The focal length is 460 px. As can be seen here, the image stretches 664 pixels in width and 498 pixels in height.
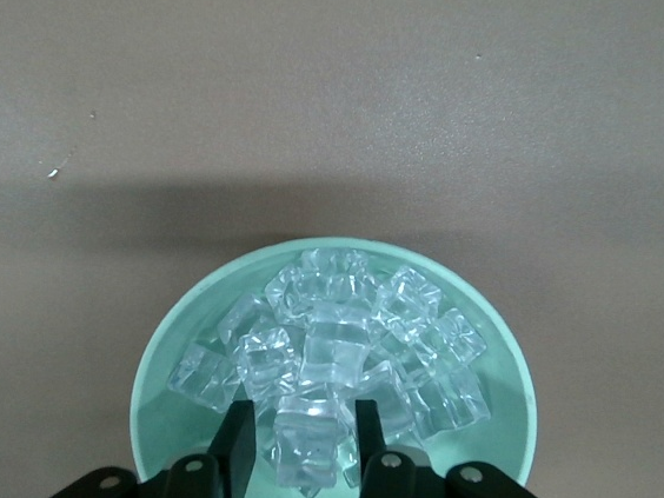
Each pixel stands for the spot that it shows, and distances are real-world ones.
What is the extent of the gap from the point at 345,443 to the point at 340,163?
0.351 feet

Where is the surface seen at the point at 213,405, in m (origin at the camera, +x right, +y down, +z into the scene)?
(-0.044, 0.058, 0.168)

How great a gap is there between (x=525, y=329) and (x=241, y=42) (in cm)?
16.5

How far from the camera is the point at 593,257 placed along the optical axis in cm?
18.9

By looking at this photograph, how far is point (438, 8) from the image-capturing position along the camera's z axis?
174 millimetres

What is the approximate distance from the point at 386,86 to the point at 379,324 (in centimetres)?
9.2

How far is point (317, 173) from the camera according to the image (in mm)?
185

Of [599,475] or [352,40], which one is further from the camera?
[599,475]

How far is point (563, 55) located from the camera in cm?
17.6

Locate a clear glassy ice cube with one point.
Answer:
(307, 437)

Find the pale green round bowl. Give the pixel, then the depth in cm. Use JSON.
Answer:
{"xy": [165, 347], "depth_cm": 15.3}

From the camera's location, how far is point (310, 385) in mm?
162

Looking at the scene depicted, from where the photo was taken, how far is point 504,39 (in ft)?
0.57

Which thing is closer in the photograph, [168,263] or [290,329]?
[290,329]

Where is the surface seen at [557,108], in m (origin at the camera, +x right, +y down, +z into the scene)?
(0.089, -0.055, 0.179)

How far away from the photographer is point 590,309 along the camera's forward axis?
0.19 metres

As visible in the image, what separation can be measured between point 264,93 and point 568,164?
12.4cm

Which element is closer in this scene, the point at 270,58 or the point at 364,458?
the point at 364,458

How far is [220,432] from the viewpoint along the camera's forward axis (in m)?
0.13
